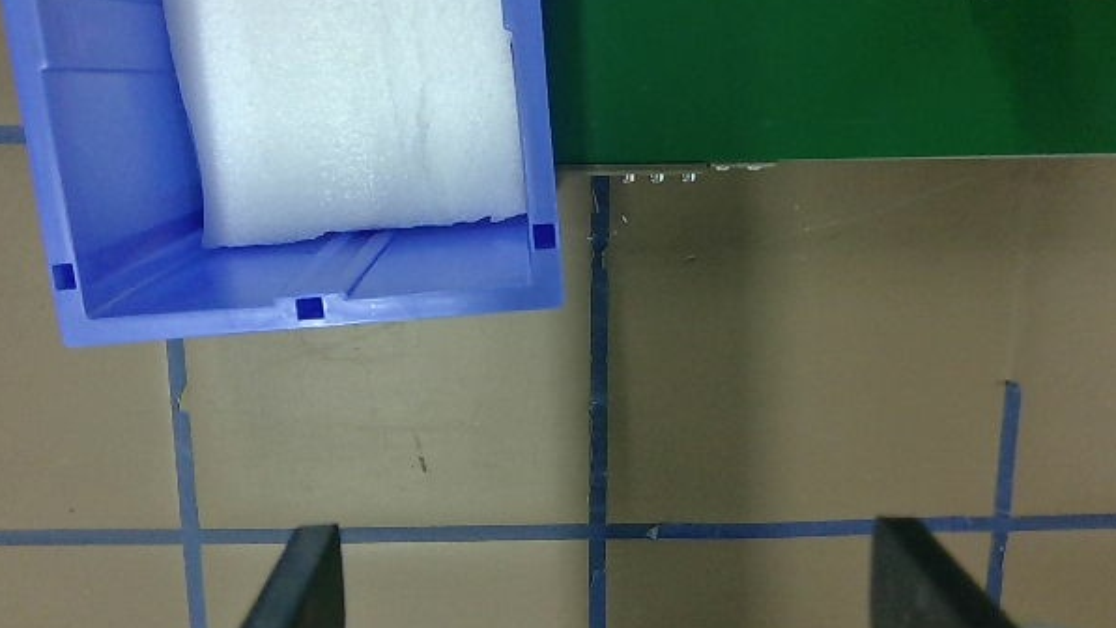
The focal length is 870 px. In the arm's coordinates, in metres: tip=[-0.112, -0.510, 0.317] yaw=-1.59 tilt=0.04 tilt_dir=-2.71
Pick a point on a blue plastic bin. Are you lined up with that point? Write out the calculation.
Blue plastic bin: at (135, 275)
Where the gripper would land: (560, 311)
Error right in the picture ~ -0.184 m
Error up in the picture ~ 0.010 m
Picture right, in the arm's axes = (cos(yaw), sin(yaw)) = (cos(-1.59), sin(-1.59)) = (-0.019, -1.000)
Picture up, in the arm's axes = (-sin(yaw), cos(yaw)) = (1.000, -0.019)
Move = error right * picture right + error up * picture up = -0.184 * (-0.019, -1.000) + 0.010 * (1.000, -0.019) = (0.013, 0.184) m
Goal = tip + move = (-0.112, -0.510) + (0.013, 0.184) = (-0.099, -0.326) m
Length of the move = sqrt(0.013**2 + 0.184**2) = 0.184 m
Lined up (within 0.02 m)? 0.184 >= 0.02, so no
